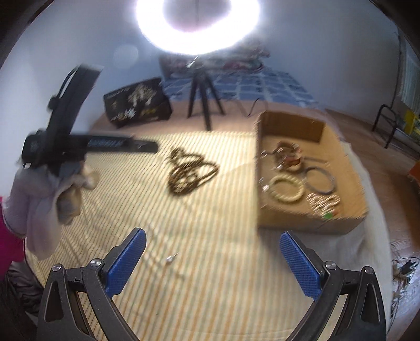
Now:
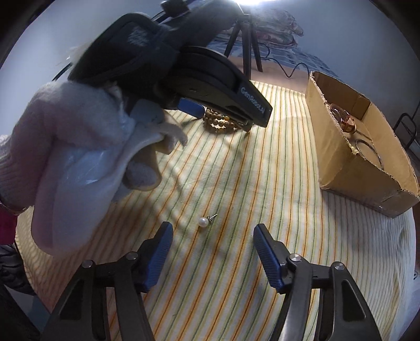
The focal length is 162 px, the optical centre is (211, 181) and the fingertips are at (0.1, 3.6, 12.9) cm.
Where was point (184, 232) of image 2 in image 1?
[158, 265]
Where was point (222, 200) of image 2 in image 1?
[180, 244]
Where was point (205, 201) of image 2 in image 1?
[171, 245]
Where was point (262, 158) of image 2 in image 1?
[209, 210]
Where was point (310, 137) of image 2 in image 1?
[254, 182]
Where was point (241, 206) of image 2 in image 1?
[192, 247]
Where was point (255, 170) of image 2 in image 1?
[203, 220]
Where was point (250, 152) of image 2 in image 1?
[200, 206]
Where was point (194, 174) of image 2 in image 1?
[163, 228]
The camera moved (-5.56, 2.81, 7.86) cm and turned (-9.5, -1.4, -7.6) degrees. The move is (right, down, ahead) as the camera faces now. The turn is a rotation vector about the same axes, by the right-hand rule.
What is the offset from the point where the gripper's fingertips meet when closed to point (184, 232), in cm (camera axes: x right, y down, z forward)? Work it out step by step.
In image 1: (158, 265)
Lens distortion: too large to triangulate
Estimated depth ≈ 12.7 cm
Right of the camera = (x - centre x) * depth / focal length = (184 - 211) * 12.7 / 162 = -2.1 cm
Down from the camera = (y - centre y) * depth / focal length = (232 - 181) * 12.7 / 162 = 4.0 cm
Offset = (right, down, depth) - fingertips = (-2.1, 4.0, 12.7) - (0.1, 3.6, 12.9) = (-2.2, 0.4, -0.2) cm
Between the fingers? maybe
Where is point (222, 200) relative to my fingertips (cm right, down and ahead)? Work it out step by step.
In image 1: (180, 244)
Lens distortion: small
With the camera's turn undone = (180, 244) rotated by (9.5, 1.4, 7.6) degrees = (179, 210)
Shift in x = 179 - 222 = -43 px
Pixels from centre = 179 - 211 = -32 px
Depth = (focal length * move right - pixels from centre * move ahead) / shift = (162 * (-5.56) - (-32) * 7.86) / (-43) = (-900.72 - (-251.52)) / (-43) = -649.2 / (-43) = 15.1 cm
Right of the camera = (x - centre x) * depth / focal length = (222 - 211) * 15.1 / 162 = 1.0 cm
Down from the camera = (y - centre y) * depth / focal length = (200 - 181) * 15.1 / 162 = 1.8 cm
Offset = (right, down, depth) - fingertips = (1.0, 1.8, 15.1) - (0.1, 3.6, 12.9) = (0.9, -1.8, 2.2) cm
Between the fingers? no
